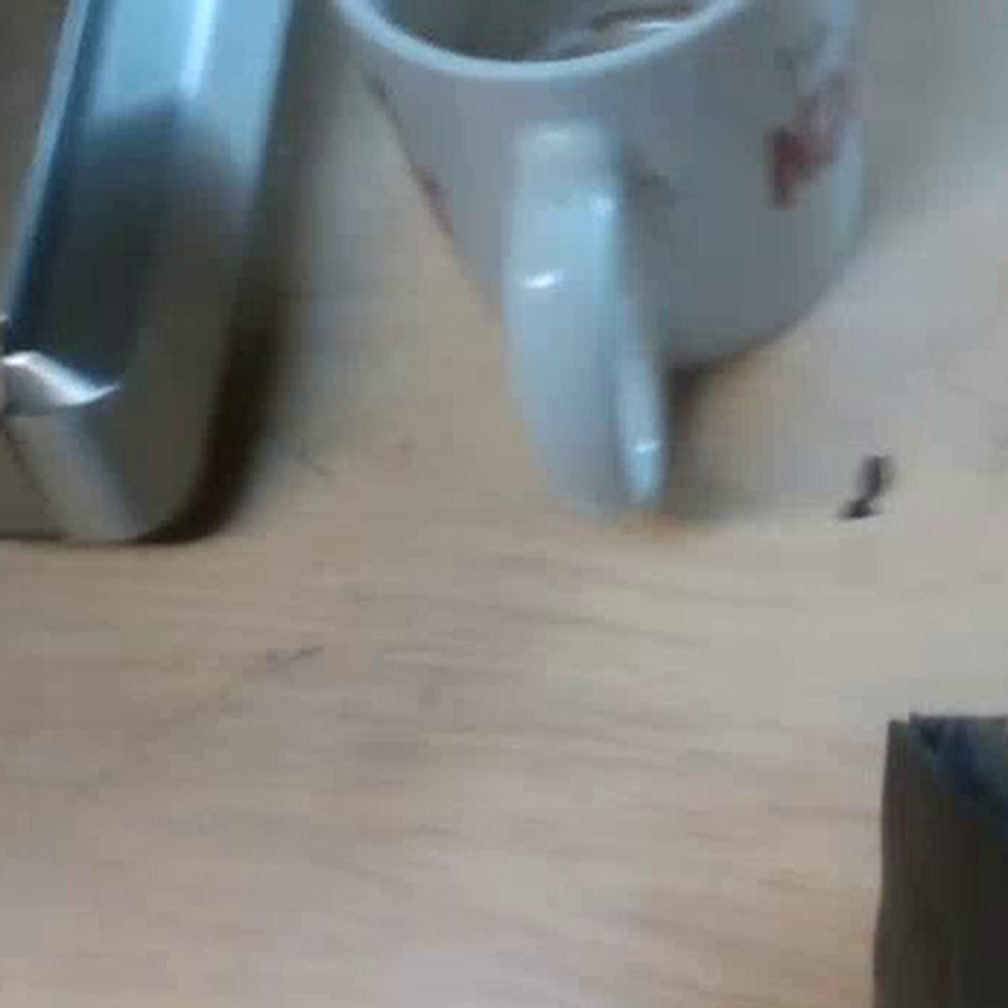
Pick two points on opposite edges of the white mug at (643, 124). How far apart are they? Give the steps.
Real size ~ 7.9 cm
Edge pixels: (398, 133), (854, 118)
Size in the image = sqrt((854 - 398)**2 + (133 - 118)**2) = 456 px
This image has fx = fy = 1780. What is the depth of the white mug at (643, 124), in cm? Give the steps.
Distance from the camera = focal length * real size / size in the image = 1780 * 7.9 / 456 = 30.8 cm
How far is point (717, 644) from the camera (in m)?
0.311
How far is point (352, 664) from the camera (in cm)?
32.8
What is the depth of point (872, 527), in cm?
31.3
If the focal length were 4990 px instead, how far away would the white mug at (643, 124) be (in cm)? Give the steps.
Distance from the camera = focal length * real size / size in the image = 4990 * 7.9 / 456 = 86.4 cm
